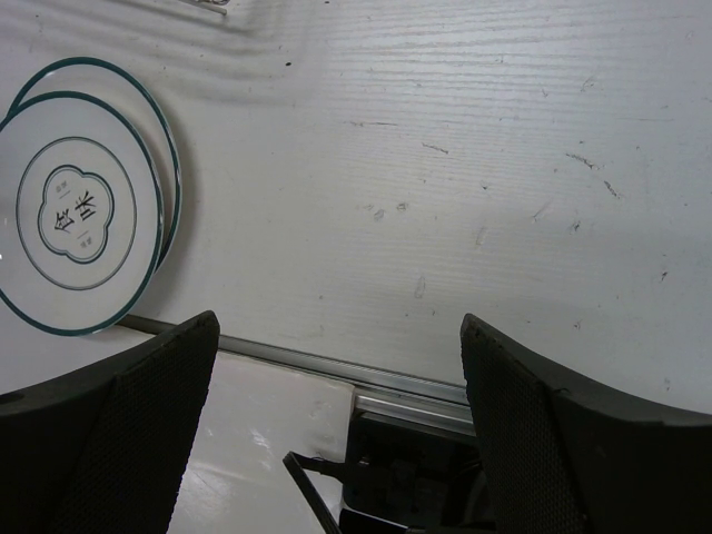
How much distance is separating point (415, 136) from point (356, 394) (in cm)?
17.1

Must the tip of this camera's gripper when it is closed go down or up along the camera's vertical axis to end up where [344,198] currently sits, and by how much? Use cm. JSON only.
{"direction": "up", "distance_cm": 6.5}

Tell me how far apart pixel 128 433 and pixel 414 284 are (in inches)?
7.99

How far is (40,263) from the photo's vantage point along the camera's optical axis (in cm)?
34.7

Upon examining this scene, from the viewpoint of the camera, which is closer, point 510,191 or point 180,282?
point 510,191

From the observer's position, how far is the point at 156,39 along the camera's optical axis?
30.7 cm

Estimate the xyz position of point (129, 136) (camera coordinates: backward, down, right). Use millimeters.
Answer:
(-314, -100, -165)

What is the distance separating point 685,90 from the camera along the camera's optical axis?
0.710 ft

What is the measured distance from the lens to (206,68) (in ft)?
0.976

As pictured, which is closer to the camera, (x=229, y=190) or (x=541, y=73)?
(x=541, y=73)

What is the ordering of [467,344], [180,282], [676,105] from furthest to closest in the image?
[180,282]
[676,105]
[467,344]

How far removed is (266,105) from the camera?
288 mm

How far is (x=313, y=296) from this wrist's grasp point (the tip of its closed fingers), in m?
0.148

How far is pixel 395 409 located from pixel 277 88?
0.225m

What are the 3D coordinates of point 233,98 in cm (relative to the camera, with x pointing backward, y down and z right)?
(-29.4, -11.9, -8.4)

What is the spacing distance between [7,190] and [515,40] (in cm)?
39.0

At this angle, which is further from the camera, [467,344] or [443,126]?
[443,126]

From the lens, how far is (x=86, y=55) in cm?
32.7

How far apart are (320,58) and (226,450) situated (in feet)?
0.940

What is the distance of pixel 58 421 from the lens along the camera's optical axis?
0.069 m

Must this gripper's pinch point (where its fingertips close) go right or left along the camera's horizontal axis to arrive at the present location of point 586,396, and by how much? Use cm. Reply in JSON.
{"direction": "right", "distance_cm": 4.8}

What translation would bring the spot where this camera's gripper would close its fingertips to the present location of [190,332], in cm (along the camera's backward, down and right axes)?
(2.6, 0.0, -4.1)

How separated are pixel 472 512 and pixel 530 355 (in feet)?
0.503

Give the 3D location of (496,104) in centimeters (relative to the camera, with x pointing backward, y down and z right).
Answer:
(-24.4, -9.6, 7.9)

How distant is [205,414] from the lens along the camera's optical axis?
33.2cm

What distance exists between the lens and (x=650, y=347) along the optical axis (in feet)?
0.776

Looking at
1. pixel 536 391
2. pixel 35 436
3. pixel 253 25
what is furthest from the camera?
pixel 253 25
